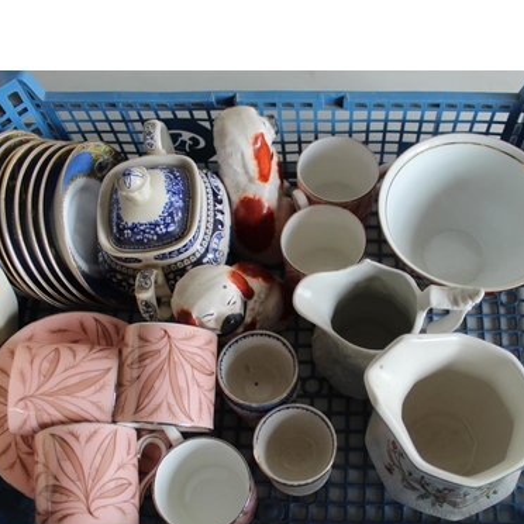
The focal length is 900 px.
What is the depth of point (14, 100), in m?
0.741
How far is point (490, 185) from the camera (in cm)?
71.6
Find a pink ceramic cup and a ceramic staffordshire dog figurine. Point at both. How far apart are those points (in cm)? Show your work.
Pink ceramic cup: pixel (89, 479), depth ≈ 59.1 cm
Ceramic staffordshire dog figurine: pixel (252, 183), depth ≈ 68.9 cm
Gap across the image ≈ 23.3 cm
Depth gap = 68.9 - 59.1 = 9.8 cm
Straight-line distance = √(gap across the image² + depth gap²) = √(23.3² + 9.8²) = 25.3 cm
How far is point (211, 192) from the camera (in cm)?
66.9
